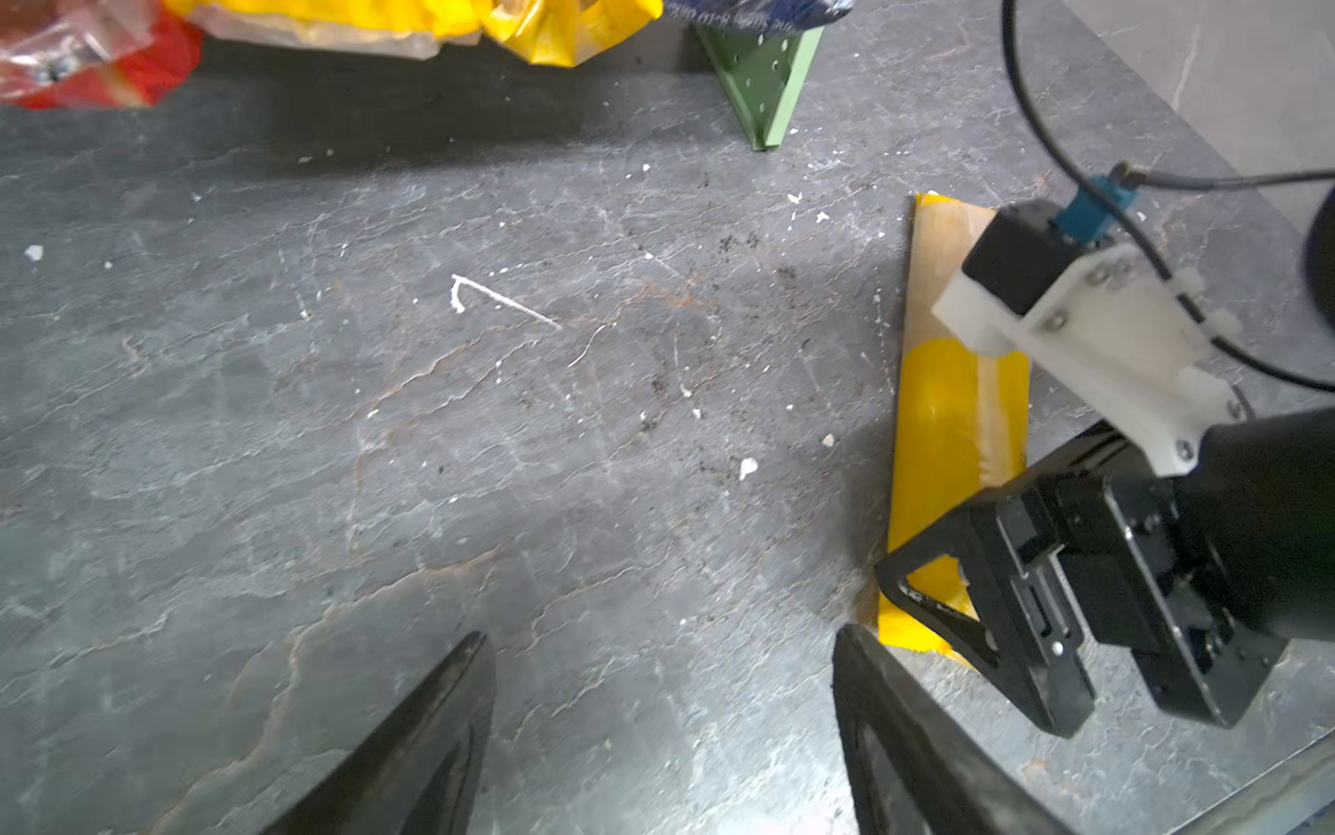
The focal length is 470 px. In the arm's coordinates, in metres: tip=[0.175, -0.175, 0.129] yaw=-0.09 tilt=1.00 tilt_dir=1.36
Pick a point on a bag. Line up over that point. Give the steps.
Bag: at (955, 433)
Spot straight below the gripper: (615, 674)
Offset right in the image ~ 0.167 m
Offset up in the image ~ 0.100 m
Image right, in the arm's axes = (cos(yaw), sin(yaw)) = (cos(-0.09), sin(-0.09)) = (0.996, -0.090)
Image up, in the arm's axes = (-sin(yaw), cos(yaw)) = (0.090, 0.996)
Move = offset right * image right + offset up * image up = 0.167 * (0.996, -0.090) + 0.100 * (0.090, 0.996) = (0.175, 0.085) m
New position = tip + move = (0.175, -0.175) + (0.175, 0.085) = (0.350, -0.090) m
Distance to move = sqrt(0.175**2 + 0.085**2) = 0.195 m
Lined up before the move (within 0.02 m)? 0.195 >= 0.02, so no
